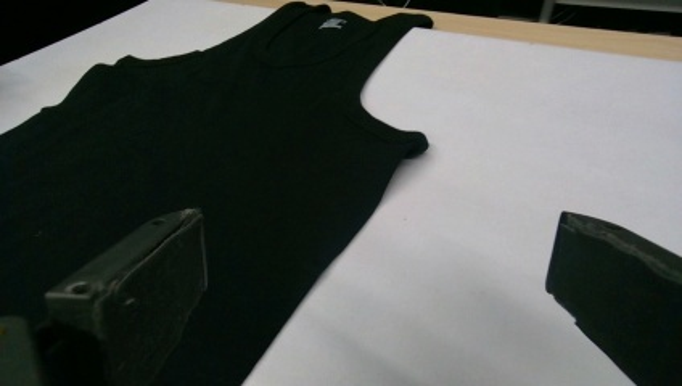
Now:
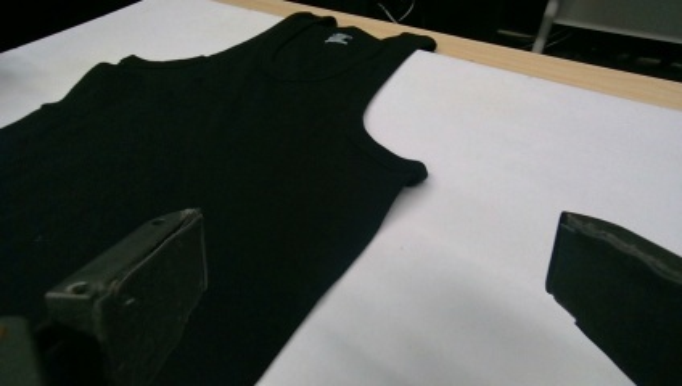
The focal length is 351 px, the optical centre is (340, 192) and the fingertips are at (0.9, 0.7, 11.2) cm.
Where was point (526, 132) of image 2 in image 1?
[530, 97]
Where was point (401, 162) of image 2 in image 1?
[400, 135]
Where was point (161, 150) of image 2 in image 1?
[158, 142]
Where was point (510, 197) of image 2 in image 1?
[515, 162]
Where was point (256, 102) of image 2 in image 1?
[251, 89]
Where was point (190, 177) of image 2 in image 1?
[187, 165]
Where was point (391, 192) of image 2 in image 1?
[390, 165]
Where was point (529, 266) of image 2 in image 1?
[532, 245]
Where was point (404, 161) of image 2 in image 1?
[403, 133]
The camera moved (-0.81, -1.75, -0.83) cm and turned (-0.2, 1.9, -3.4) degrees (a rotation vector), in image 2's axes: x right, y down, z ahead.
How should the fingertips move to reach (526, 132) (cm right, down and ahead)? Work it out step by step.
Match in image 1: (530, 97)
Lens distortion: small
With the camera's turn undone = (530, 97) rotated by (0.2, -1.9, 3.4) degrees = (521, 108)
Disparity in y = 108 - 132 = -24 px
Pixels from centre = 108 - 192 = -84 px
Depth = (focal length × move down - pixels from centre × move ahead) / disparity = (351 × (-1.75) - (-84) × (-0.83)) / (-24) = (-614.25 - 69.72) / (-24) = -683.97 / (-24) = 28.5 cm
Right of the camera = (x - centre x) × depth / focal length = (526 - 340) × 28.5 / 351 = 15.1 cm
Down from the camera = (y - centre y) × depth / focal length = (132 - 192) × 28.5 / 351 = -4.9 cm
From the fingertips = (right, down, depth) - fingertips = (15.1, -4.9, 28.5) - (0.9, 0.7, 11.2) = (14.2, -5.6, 17.3) cm
Is that point where the fingertips would close? no
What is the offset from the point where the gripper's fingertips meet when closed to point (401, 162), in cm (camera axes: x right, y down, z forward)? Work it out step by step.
Match in image 1: (400, 135)
Lens distortion: small
With the camera's turn undone = (400, 135) rotated by (0.2, -1.9, 3.4) degrees = (391, 137)
Disparity in y = 137 - 162 = -25 px
Pixels from centre = 137 - 192 = -55 px
Depth = (focal length × move down - pixels from centre × move ahead) / disparity = (351 × (-1.75) - (-55) × (-0.83)) / (-25) = (-614.25 - 45.65) / (-25) = -659.9 / (-25) = 26.4 cm
Right of the camera = (x - centre x) × depth / focal length = (401 - 340) × 26.4 / 351 = 4.6 cm
Down from the camera = (y - centre y) × depth / focal length = (162 - 192) × 26.4 / 351 = -2.3 cm
From the fingertips = (right, down, depth) - fingertips = (4.6, -2.3, 26.4) - (0.9, 0.7, 11.2) = (3.7, -3.0, 15.2) cm
Is that point where the fingertips would close? no
